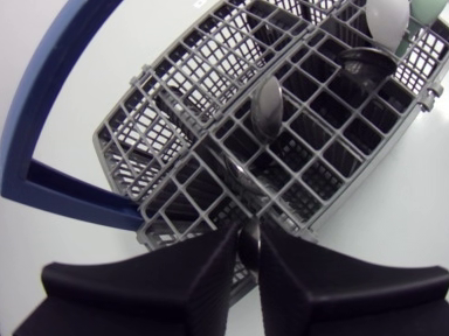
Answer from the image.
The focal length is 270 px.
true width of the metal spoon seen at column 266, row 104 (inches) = 0.5
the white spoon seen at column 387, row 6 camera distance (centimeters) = 9.8
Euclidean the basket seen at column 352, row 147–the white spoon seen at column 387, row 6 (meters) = 0.073
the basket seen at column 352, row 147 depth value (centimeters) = 11.5
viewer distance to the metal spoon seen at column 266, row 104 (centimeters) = 11.0
